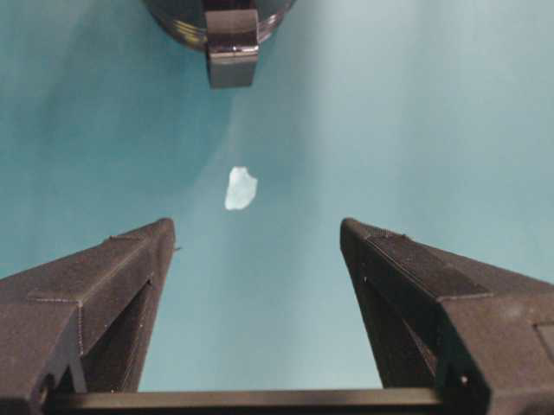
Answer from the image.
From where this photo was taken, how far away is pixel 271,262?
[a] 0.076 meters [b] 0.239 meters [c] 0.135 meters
[b]
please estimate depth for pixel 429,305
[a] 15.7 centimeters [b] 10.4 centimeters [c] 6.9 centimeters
[b]
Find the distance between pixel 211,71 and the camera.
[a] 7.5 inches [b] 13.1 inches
[a]
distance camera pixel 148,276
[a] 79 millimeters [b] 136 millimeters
[b]
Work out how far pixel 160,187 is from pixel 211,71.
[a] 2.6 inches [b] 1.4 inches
[a]
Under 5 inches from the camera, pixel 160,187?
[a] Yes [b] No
[b]
